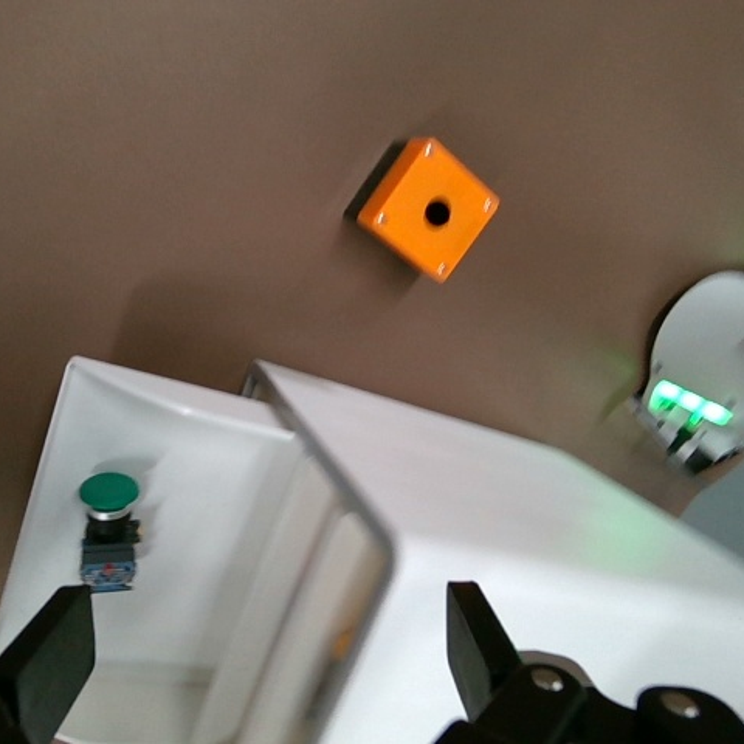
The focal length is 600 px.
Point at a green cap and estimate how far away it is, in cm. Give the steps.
Pixel: (107, 492)
Endpoints: (79, 492), (138, 492)
Span in pixels = 138 - 79 = 59 px
Physical span ≈ 4.1 cm
Distance = focal length × physical span / span in pixels = 600 × 4.1 / 59 = 41.7 cm
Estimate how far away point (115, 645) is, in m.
0.501
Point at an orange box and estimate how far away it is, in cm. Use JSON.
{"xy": [423, 205], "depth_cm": 43.8}
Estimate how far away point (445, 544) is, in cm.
26.0
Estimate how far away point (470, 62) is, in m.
0.472
